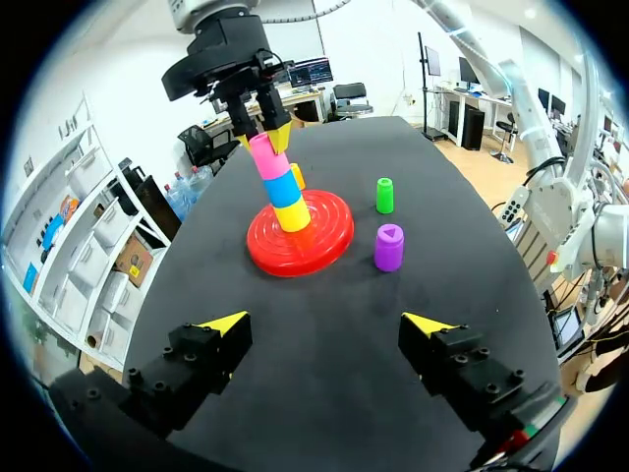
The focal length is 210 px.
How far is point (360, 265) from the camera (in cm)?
26.5
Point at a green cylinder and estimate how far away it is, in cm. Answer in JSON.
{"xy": [385, 199], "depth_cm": 30.2}
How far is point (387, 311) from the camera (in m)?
0.214
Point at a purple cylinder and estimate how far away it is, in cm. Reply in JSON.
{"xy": [389, 240], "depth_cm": 21.8}
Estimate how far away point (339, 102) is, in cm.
213.9
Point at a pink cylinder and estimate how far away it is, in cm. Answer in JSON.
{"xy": [271, 164], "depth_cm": 23.1}
